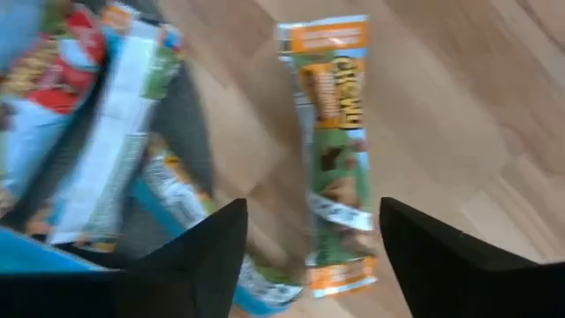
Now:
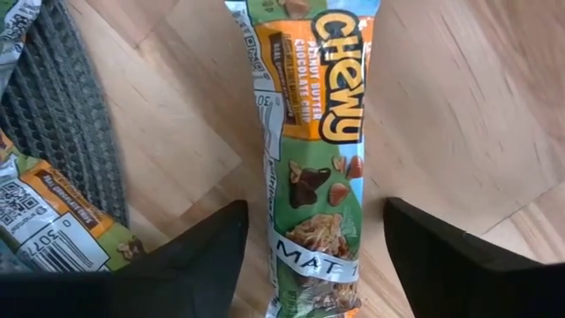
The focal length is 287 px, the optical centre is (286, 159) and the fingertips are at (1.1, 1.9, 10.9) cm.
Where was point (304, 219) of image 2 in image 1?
[330, 180]
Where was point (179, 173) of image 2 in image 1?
[247, 165]
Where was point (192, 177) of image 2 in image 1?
[256, 167]
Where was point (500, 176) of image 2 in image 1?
[469, 153]
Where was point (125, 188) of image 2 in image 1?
[214, 174]
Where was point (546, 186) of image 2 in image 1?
[506, 160]
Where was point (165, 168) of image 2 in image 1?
[239, 162]
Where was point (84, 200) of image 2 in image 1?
[191, 180]
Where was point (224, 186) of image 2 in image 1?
[276, 173]
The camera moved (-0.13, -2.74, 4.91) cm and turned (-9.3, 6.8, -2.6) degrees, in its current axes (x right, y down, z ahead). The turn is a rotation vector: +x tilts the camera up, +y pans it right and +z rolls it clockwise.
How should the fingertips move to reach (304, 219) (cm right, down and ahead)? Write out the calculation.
In image 1: (330, 180)
Lens distortion: small
With the camera's turn undone = (330, 180) rotated by (9.3, -6.8, 2.6) degrees = (296, 134)
Disparity in y = 134 − 219 = -85 px
Pixels from centre = 134 − 159 = -25 px
Depth = (focal length × move down − pixels from centre × move ahead) / disparity = (287 × (-2.74) − (-25) × 4.91) / (-85) = (-786.38 − (-122.75)) / (-85) = -663.63 / (-85) = 7.8 cm
Right of the camera = (x − centre x) × depth / focal length = (304 − 286) × 7.8 / 287 = 0.5 cm
Down from the camera = (y − centre y) × depth / focal length = (219 − 159) × 7.8 / 287 = 1.6 cm
Offset = (right, down, depth) − fingertips = (0.5, 1.6, 7.8) − (1.1, 1.9, 10.9) = (-0.6, -0.3, -3.1) cm
Between the fingers? maybe
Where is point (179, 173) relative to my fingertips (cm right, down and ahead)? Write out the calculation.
In image 1: (247, 165)
Lens distortion: small
With the camera's turn undone = (247, 165) rotated by (9.3, -6.8, 2.6) degrees = (212, 115)
Disparity in y = 115 − 173 = -58 px
Pixels from centre = 115 − 159 = -44 px
Depth = (focal length × move down − pixels from centre × move ahead) / disparity = (287 × (-2.74) − (-44) × 4.91) / (-58) = (-786.38 − (-216.04)) / (-58) = -570.34 / (-58) = 9.8 cm
Right of the camera = (x − centre x) × depth / focal length = (179 − 286) × 9.8 / 287 = -3.7 cm
Down from the camera = (y − centre y) × depth / focal length = (173 − 159) × 9.8 / 287 = 0.5 cm
Offset = (right, down, depth) − fingertips = (-3.7, 0.5, 9.8) − (1.1, 1.9, 10.9) = (-4.8, -1.4, -1.1) cm
Between the fingers? maybe
